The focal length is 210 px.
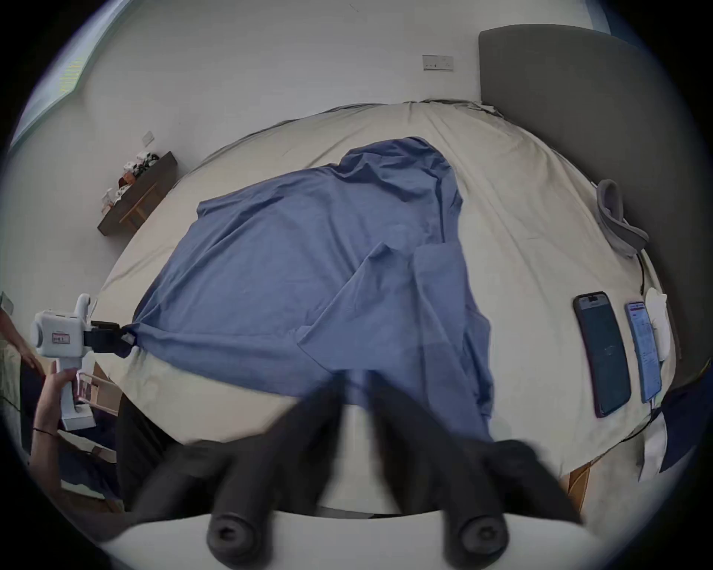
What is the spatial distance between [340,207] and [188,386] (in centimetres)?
37.0

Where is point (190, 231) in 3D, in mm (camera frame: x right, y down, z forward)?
(-447, -145, 446)

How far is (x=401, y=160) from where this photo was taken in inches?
14.15

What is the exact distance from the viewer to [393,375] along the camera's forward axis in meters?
0.18

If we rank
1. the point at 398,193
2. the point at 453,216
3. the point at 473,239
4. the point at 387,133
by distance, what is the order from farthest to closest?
the point at 387,133 > the point at 398,193 > the point at 453,216 > the point at 473,239

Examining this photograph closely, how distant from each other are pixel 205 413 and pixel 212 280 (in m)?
0.22

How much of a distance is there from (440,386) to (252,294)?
259 millimetres

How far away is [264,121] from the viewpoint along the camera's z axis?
101.1 centimetres

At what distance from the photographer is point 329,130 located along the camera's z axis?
2.234ft

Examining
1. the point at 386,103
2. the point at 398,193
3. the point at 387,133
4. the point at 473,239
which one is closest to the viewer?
the point at 473,239

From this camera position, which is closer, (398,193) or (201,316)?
(201,316)

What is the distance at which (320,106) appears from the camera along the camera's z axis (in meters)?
0.95

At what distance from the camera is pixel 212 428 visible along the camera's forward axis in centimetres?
17.8

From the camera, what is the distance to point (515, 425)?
0.13 meters

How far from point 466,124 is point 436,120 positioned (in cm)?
11.4

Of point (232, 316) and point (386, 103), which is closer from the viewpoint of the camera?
point (232, 316)

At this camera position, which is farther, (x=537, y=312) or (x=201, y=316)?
(x=201, y=316)

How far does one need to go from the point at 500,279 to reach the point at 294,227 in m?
0.32

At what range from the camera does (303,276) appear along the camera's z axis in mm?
275

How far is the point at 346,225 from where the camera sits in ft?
1.04

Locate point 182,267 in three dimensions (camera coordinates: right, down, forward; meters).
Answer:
(-0.381, -0.041, 0.362)

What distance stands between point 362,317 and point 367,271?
0.179 ft

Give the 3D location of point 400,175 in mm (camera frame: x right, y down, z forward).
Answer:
(81, -203, 351)
